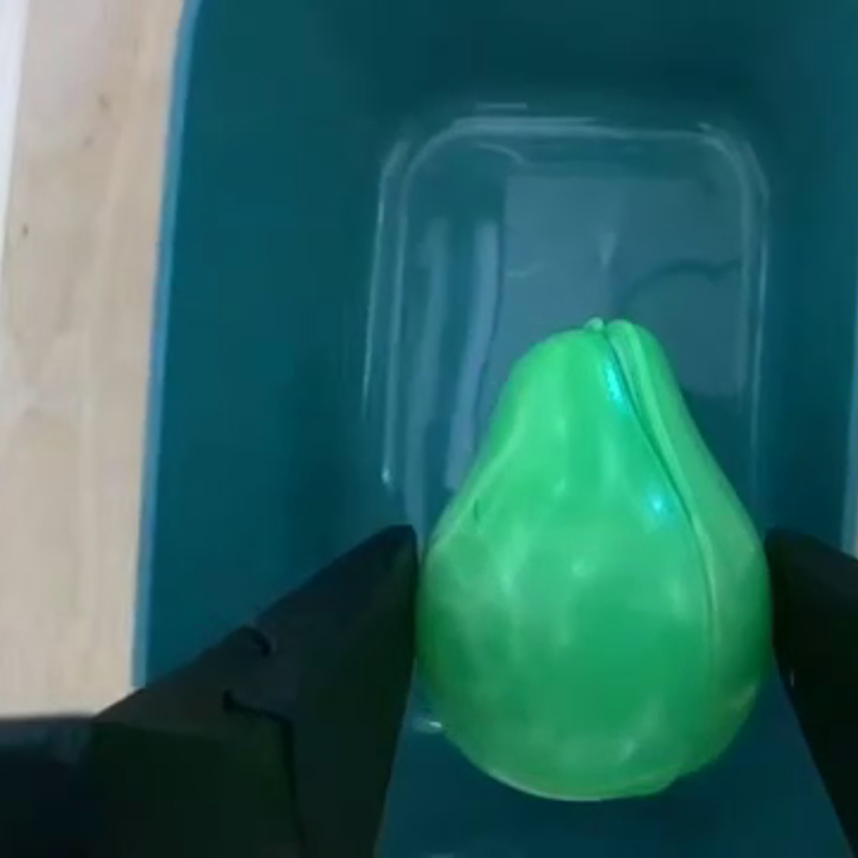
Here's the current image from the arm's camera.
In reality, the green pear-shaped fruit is 45 mm wide.
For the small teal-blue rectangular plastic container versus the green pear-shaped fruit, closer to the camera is the green pear-shaped fruit.
